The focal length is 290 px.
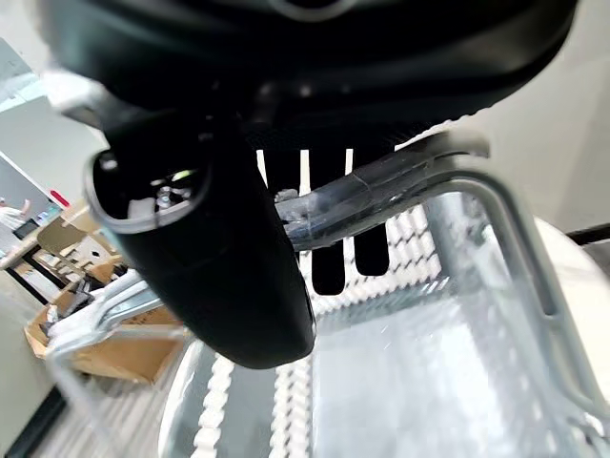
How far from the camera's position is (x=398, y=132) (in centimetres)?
7.2

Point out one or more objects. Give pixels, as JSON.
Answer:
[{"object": "handle", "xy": [382, 185]}]

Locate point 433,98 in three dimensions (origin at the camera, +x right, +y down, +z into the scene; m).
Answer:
(0.027, -0.029, 0.061)

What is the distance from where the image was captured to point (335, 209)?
90 millimetres

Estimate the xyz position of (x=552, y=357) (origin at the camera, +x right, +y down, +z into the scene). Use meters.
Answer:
(0.103, 0.050, 0.118)

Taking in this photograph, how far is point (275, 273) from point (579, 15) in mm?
752

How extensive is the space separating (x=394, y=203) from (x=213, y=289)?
5.9 cm

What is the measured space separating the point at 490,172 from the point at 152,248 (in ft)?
0.303

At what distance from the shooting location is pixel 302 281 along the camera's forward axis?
0.253 ft

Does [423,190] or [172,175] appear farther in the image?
[423,190]

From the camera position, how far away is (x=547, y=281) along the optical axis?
103 millimetres

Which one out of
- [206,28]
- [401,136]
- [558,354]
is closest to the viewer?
[206,28]

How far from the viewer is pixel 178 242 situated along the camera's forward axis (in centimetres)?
5.3

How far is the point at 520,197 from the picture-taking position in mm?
93

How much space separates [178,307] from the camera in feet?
0.206

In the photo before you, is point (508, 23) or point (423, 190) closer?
point (508, 23)

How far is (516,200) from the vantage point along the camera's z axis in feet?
0.300
